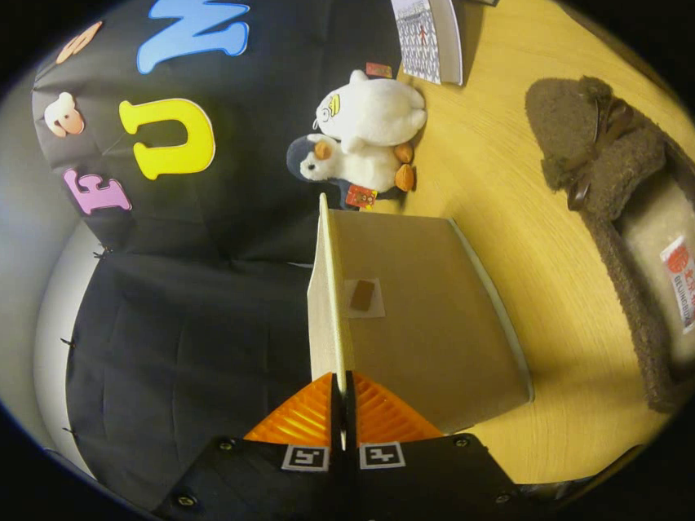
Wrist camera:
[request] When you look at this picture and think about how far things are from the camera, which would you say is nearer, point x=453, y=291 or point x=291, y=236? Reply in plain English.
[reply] point x=453, y=291
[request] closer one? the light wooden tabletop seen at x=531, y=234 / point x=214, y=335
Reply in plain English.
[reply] The light wooden tabletop seen at x=531, y=234, by the look of it.
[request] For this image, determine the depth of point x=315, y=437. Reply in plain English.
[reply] Maybe 7.6 cm.
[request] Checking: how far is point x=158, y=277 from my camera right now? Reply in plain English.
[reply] Maybe 96.0 cm.
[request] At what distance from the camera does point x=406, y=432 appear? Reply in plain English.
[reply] 7.9 cm, roughly.
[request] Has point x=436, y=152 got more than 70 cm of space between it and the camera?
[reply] no
